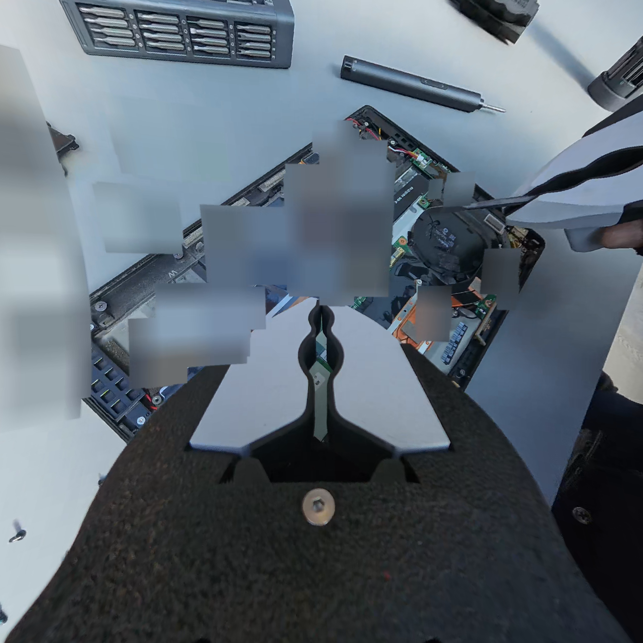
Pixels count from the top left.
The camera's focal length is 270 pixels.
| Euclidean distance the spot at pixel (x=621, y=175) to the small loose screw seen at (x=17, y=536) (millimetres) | 361 |
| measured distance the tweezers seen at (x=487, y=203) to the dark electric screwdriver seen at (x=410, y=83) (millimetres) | 191 |
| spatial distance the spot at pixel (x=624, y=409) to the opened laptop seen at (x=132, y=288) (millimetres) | 372 |
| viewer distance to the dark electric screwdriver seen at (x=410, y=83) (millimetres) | 278 |
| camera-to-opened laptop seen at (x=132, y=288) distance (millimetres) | 165 |
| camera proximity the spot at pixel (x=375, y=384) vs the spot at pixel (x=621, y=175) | spot at pixel (x=375, y=384) |
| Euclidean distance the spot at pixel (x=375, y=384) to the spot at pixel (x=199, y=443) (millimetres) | 48 |
